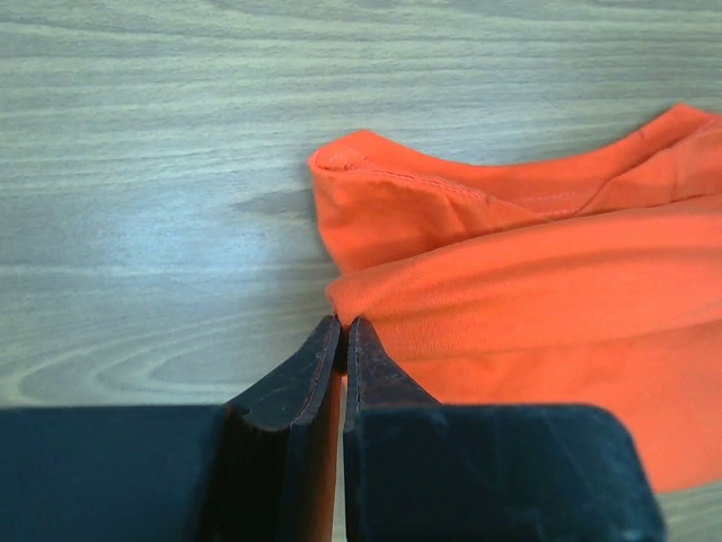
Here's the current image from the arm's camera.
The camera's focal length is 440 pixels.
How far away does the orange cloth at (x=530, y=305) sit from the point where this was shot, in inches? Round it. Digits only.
7
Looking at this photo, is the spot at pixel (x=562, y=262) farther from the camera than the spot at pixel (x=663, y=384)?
no
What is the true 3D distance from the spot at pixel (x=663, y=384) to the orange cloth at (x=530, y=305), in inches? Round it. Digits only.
4
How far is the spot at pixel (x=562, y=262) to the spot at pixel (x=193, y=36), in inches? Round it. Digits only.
7
